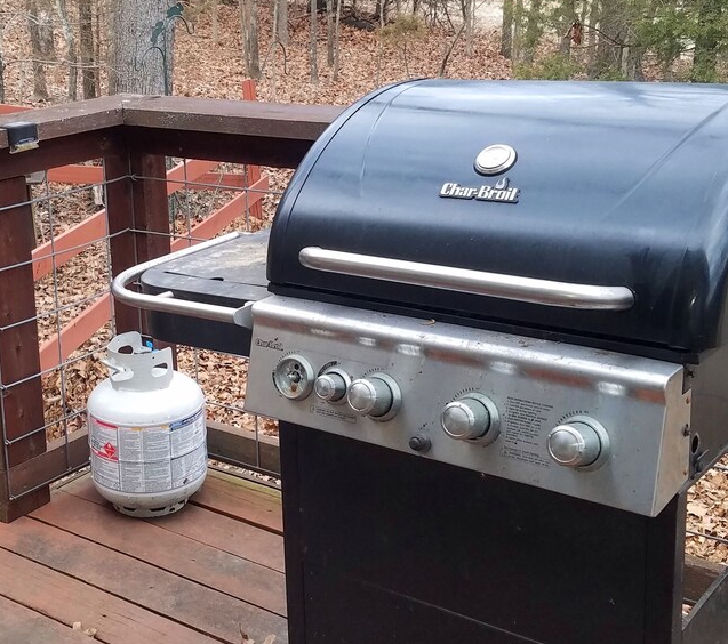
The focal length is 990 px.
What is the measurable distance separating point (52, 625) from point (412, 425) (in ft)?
4.25

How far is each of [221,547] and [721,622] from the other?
141 cm

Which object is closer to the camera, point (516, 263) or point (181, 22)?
point (516, 263)

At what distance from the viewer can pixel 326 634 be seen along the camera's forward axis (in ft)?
5.30

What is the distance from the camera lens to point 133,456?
255 cm

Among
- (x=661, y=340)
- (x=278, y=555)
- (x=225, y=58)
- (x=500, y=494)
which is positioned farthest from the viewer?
(x=225, y=58)

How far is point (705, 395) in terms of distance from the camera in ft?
4.01

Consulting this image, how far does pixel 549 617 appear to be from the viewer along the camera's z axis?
1.35 metres

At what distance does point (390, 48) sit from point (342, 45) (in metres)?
1.36

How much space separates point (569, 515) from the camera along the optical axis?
1.30 metres

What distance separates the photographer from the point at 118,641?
218 cm

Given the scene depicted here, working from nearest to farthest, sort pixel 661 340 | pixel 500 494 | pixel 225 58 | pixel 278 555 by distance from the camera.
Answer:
pixel 661 340, pixel 500 494, pixel 278 555, pixel 225 58

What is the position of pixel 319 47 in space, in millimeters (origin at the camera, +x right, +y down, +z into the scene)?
(-788, -4872, 17418)

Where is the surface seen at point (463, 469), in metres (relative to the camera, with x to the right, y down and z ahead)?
(0.14, 0.20, 1.37)

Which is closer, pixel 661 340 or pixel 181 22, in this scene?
pixel 661 340

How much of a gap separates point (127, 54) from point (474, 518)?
7103 millimetres

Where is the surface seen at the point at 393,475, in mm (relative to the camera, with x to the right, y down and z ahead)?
(44, 222, 1450)

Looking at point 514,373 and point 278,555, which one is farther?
point 278,555

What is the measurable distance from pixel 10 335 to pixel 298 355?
1371 millimetres

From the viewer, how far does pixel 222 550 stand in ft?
8.27

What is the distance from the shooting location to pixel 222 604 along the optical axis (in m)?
2.30

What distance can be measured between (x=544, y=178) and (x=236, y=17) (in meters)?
18.6

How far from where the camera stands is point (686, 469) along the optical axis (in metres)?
1.18
